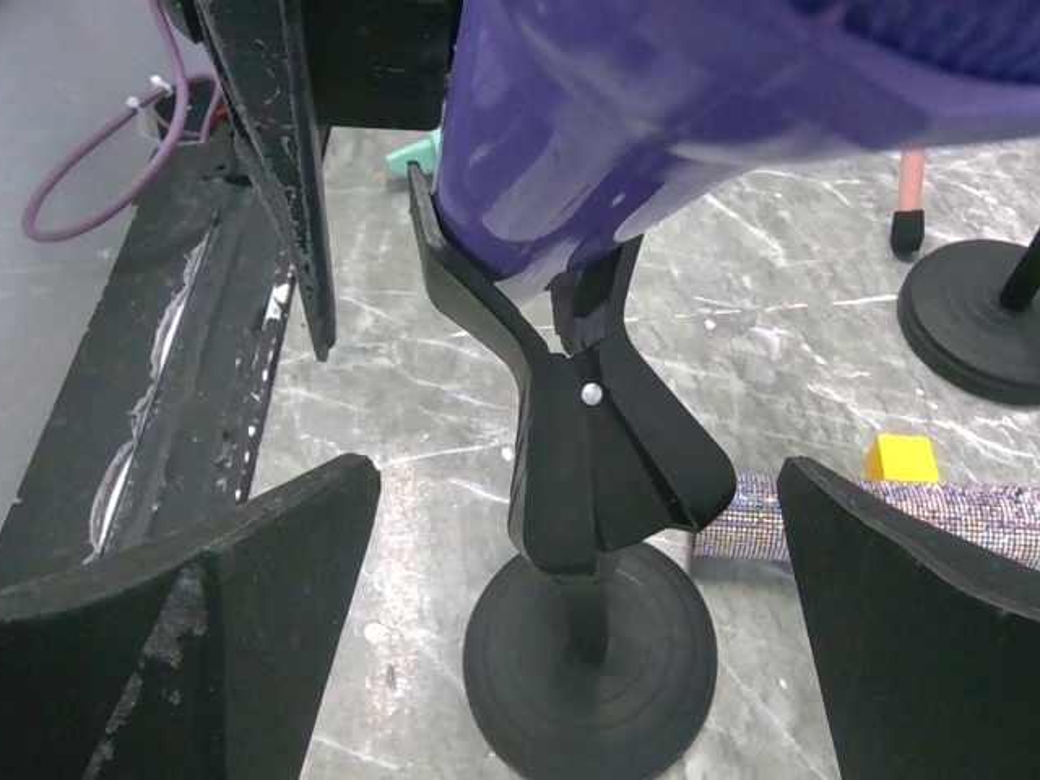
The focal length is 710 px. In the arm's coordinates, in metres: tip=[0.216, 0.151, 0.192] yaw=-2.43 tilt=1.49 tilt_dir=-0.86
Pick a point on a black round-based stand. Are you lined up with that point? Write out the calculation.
Black round-based stand: at (589, 657)
Spot straight below the gripper: (575, 499)
Gap right in the image ≈ -0.006 m
Gap up in the image ≈ 0.012 m, after correcting for the viewing angle (in raw pixels, the point is below the landing spot)
Image right, in the arm's axes = (cos(yaw), sin(yaw)) = (cos(-2.43), sin(-2.43)) = (-0.757, -0.653)
Image up, in the arm's axes = (-sin(yaw), cos(yaw)) = (0.653, -0.757)
Move = gap right × image right + gap up × image up = -0.006 × (-0.757, -0.653) + 0.012 × (0.653, -0.757) = (0.012, -0.005) m
Goal = tip + move = (0.216, 0.151) + (0.012, -0.005) = (0.228, 0.146) m
Distance to move = √(0.012² + (-0.005)²) = 0.013 m
Lined up (within 0.02 m)? 0.013 < 0.02, so yes
